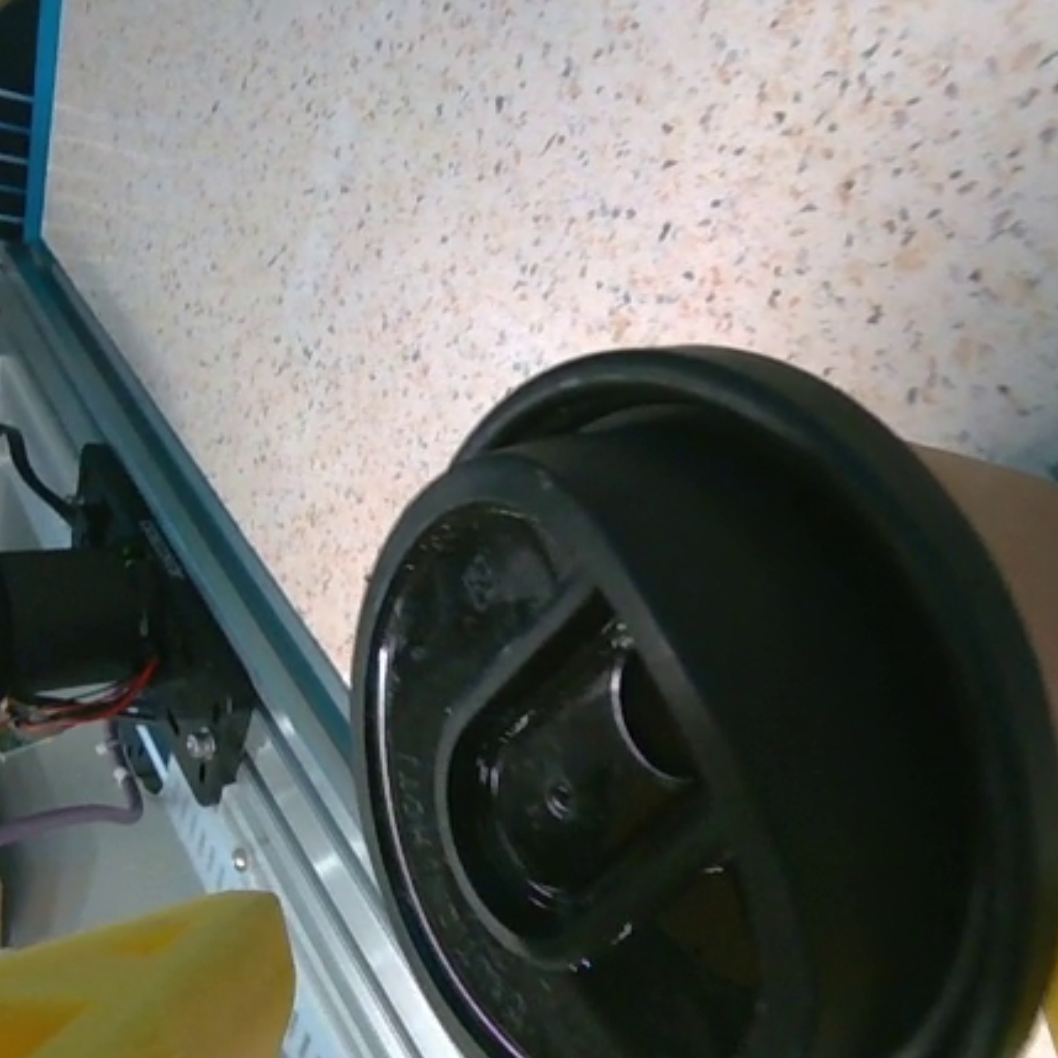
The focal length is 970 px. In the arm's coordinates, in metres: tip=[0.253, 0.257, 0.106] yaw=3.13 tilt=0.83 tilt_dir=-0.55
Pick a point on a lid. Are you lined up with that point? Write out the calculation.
Lid: pixel (709, 748)
Where the gripper would land if lowered vertically: (664, 938)
Error right in the picture ~ 0.015 m
Error up in the picture ~ 0.023 m
Picture right, in the arm's axes = (cos(yaw), sin(yaw)) = (cos(3.13), sin(3.13)) = (-1.000, 0.012)
Picture up, in the arm's axes = (-sin(yaw), cos(yaw)) = (-0.012, -1.000)
Move = error right * picture right + error up * picture up = 0.015 * (-1.000, 0.012) + 0.023 * (-0.012, -1.000) = (-0.015, -0.023) m
Goal = tip + move = (0.253, 0.257) + (-0.015, -0.023) = (0.238, 0.234) m
Distance to move = sqrt((-0.015)**2 + (-0.023)**2) = 0.027 m
Lined up (within 0.02 m)? 0.027 >= 0.02, so no
